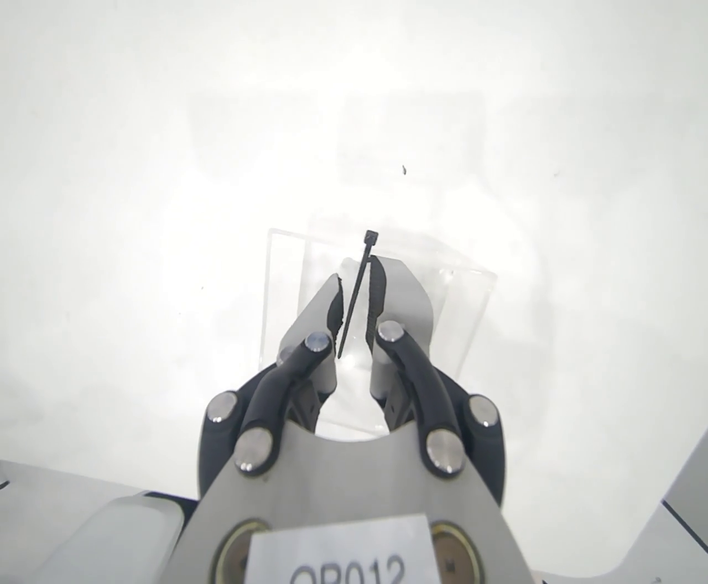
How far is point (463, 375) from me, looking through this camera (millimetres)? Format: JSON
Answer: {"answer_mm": 156}
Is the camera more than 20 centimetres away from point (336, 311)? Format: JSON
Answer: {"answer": false}
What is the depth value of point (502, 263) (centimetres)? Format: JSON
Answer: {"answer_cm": 13}
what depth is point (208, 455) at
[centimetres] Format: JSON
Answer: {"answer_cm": 6}
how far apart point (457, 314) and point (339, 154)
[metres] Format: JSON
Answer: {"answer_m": 0.11}
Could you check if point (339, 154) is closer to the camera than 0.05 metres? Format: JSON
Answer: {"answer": false}
